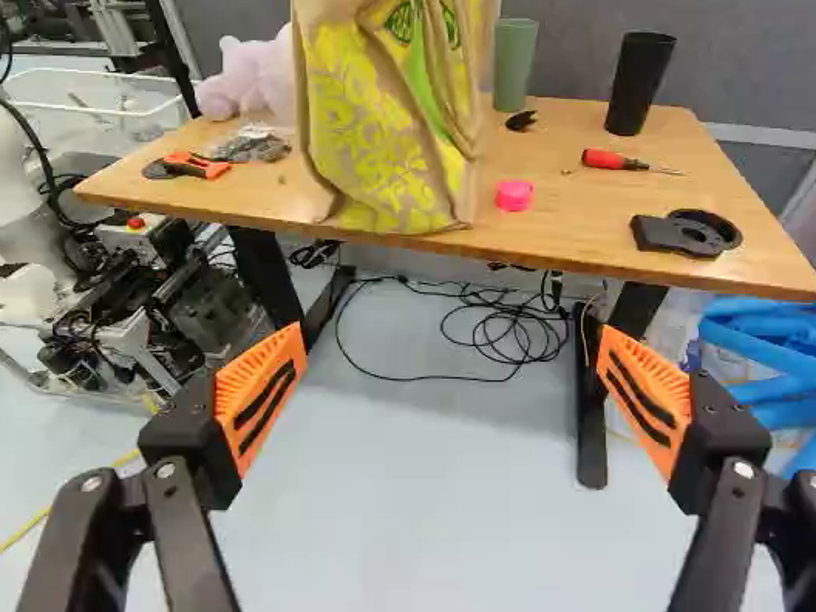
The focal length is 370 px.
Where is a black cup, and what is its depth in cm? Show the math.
Position in the image: (646, 51)
Opposite edges: (615, 75), (655, 89)
Size in the image = √((655 - 615)² + (89 - 75)²) = 42 px
True size ≈ 7.4 cm
Depth = focal length × true size / size in the image = 370 × 7.4 / 42 = 65.2 cm
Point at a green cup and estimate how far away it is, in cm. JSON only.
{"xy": [516, 34], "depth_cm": 71.7}
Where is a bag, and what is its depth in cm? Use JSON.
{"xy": [390, 54], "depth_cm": 36.8}
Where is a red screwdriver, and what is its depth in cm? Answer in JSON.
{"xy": [595, 158], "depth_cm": 63.2}
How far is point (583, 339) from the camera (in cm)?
110.5
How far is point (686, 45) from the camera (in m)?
0.770
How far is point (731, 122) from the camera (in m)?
0.841
